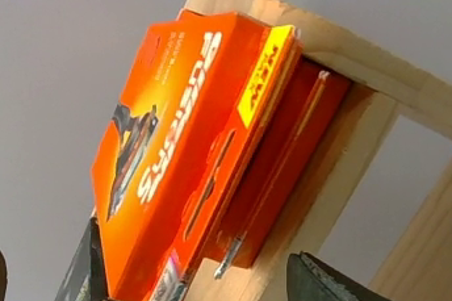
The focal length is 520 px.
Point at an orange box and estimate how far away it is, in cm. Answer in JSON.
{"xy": [201, 95], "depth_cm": 15.7}
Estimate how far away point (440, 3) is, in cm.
44.7
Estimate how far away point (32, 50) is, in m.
0.450
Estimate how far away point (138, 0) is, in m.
0.435
